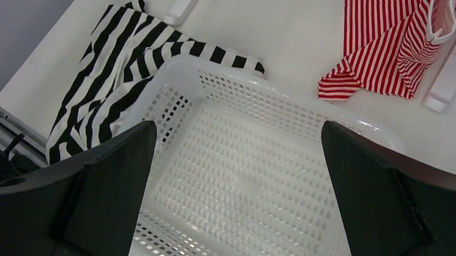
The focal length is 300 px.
(1) Fingertips to the white basket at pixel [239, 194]: how far, in centimetres? Number only.
Solution: 32.6
